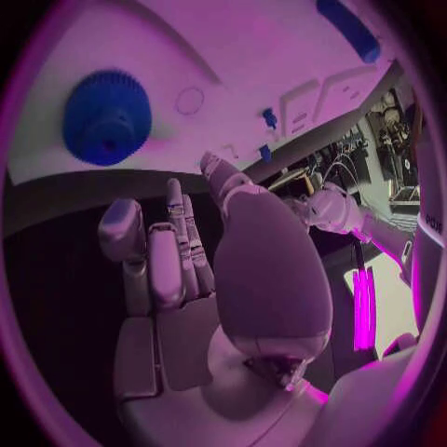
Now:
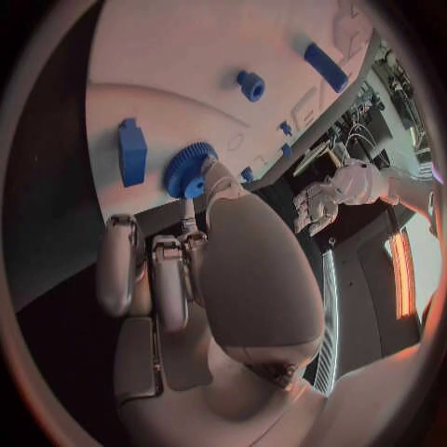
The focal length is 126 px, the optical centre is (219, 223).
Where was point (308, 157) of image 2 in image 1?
[285, 177]
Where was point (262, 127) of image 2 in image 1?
[238, 98]
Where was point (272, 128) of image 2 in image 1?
[252, 110]
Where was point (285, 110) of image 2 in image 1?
[275, 90]
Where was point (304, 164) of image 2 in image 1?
[280, 182]
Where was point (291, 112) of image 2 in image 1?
[282, 99]
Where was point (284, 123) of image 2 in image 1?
[269, 111]
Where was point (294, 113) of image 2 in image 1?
[285, 103]
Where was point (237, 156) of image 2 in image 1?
[198, 131]
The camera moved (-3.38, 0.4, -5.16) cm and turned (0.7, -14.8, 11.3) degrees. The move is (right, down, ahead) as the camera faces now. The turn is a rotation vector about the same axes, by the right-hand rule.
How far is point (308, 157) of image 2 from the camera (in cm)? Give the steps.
In image 1: (285, 177)
Lens distortion: too large to triangulate
Estimated depth ~ 126.6 cm
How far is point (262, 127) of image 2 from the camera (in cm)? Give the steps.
In image 1: (238, 98)
Lens distortion: too large to triangulate
Estimated depth ~ 14.6 cm
